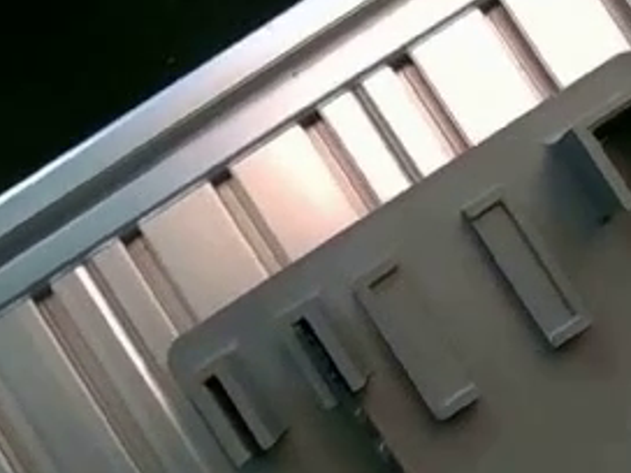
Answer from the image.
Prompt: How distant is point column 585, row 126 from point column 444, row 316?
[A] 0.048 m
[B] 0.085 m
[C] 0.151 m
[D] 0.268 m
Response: B

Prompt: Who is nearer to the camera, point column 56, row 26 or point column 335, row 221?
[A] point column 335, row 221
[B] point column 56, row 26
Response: A

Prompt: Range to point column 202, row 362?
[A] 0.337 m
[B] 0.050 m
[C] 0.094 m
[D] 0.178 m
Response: A

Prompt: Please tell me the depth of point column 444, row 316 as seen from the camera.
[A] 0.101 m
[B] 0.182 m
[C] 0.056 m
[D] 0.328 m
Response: D

